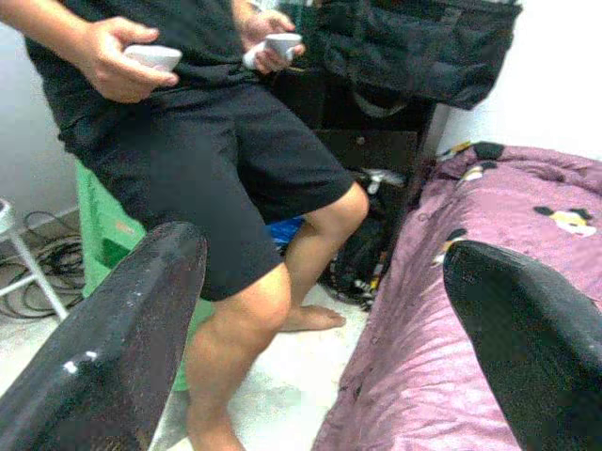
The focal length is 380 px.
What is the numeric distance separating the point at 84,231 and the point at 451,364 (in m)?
0.788

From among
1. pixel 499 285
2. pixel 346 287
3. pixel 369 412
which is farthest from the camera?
pixel 346 287

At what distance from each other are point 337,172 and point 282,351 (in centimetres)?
53.1

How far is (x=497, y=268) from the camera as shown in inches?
3.14

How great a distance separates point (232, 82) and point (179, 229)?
66.5 cm

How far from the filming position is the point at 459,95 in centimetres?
89.8

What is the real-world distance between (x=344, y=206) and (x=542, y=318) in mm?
760

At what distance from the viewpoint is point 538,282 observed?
0.071m

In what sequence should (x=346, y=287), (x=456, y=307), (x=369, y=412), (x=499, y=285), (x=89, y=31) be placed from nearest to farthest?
1. (x=499, y=285)
2. (x=456, y=307)
3. (x=89, y=31)
4. (x=369, y=412)
5. (x=346, y=287)

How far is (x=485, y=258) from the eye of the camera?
0.084 meters

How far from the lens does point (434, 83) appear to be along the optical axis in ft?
2.880

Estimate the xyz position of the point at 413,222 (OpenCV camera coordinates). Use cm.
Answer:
(33.5, -0.8, 116.9)

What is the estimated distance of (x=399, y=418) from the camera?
0.498m

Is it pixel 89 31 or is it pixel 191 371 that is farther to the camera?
pixel 191 371

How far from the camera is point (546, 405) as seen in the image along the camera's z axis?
65 mm

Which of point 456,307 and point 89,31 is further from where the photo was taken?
point 89,31

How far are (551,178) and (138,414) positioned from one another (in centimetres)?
131.8

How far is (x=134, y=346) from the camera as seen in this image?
0.199ft

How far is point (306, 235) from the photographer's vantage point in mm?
898

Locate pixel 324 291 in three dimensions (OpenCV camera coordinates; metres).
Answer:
(0.068, 0.220, 1.265)

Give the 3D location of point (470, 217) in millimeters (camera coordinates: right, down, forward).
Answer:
(404, -18, 925)

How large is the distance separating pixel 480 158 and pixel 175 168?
3.274ft

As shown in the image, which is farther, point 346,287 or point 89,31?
point 346,287
